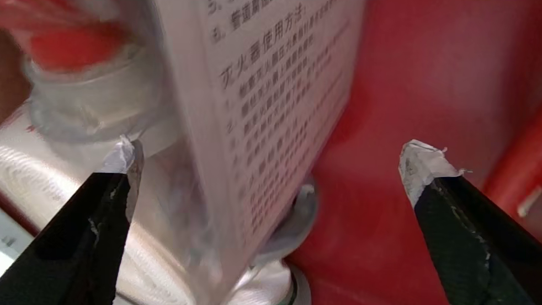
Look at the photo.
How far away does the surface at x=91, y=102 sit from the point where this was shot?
157 mm
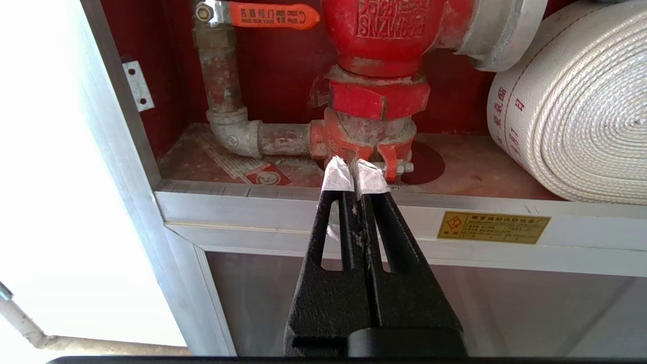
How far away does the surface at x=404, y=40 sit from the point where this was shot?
245 mm
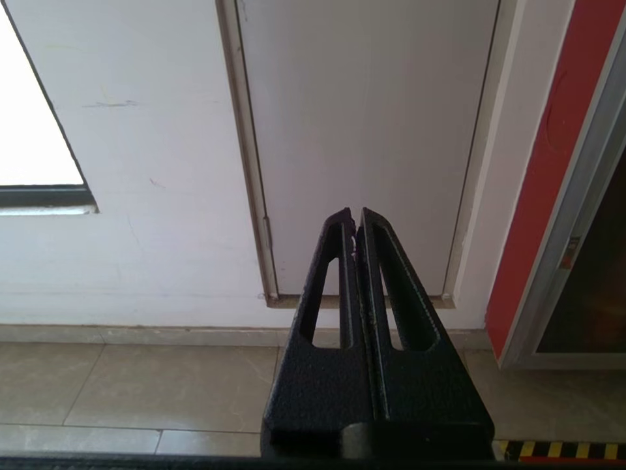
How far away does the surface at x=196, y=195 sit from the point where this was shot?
1114 mm
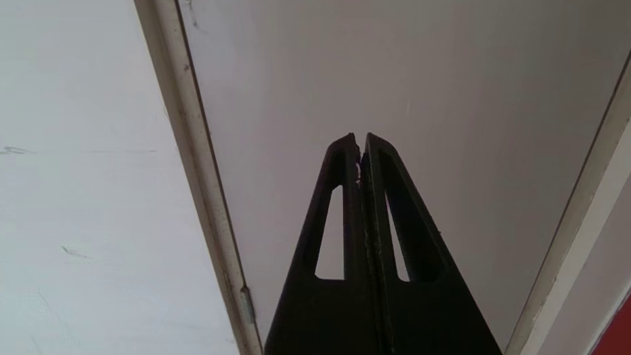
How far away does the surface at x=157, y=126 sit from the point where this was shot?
561 mm
